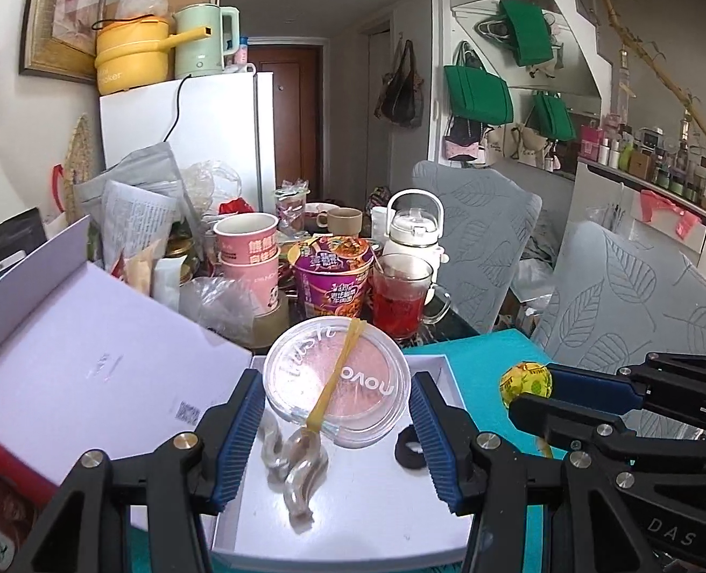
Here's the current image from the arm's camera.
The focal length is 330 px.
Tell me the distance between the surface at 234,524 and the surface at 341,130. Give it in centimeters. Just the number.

358.3

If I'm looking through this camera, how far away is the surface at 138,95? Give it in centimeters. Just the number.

63.6

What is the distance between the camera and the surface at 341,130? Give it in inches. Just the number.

128.5

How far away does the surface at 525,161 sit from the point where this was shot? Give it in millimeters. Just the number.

2063

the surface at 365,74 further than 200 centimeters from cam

yes

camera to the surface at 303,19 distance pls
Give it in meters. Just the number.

2.323

